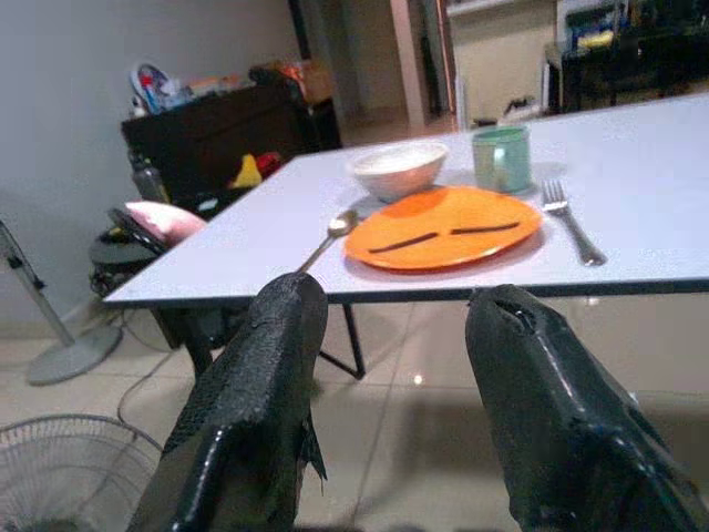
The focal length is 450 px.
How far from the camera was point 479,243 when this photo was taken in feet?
1.64

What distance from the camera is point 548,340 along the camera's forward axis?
7.1 cm

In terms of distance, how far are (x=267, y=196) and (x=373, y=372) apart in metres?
0.69

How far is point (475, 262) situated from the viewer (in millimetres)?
478

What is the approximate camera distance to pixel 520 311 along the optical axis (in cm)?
8.1

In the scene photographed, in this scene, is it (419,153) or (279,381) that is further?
(419,153)

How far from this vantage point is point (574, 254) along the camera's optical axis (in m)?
0.45

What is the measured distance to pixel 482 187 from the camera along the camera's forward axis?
0.64 meters

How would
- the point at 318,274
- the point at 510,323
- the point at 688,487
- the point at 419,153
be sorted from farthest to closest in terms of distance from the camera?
the point at 419,153 → the point at 318,274 → the point at 510,323 → the point at 688,487

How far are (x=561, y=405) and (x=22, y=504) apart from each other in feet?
2.89

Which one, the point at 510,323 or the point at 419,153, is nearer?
the point at 510,323

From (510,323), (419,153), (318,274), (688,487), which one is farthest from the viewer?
(419,153)

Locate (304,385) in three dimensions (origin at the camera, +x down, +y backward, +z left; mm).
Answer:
(20, -77, 9)

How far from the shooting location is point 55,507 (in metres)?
0.70

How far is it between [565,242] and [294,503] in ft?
1.52

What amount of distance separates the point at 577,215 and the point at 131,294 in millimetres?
575

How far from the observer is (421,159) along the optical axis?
71.0cm

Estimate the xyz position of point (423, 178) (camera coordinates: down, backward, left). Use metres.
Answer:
(-0.125, -0.650, -0.091)

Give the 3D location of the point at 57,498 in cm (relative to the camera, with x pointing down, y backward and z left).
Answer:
(35.9, -70.4, 47.1)

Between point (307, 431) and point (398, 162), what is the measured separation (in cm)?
67.7

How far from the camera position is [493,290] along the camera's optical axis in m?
0.09

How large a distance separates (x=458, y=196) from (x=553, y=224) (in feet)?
0.47
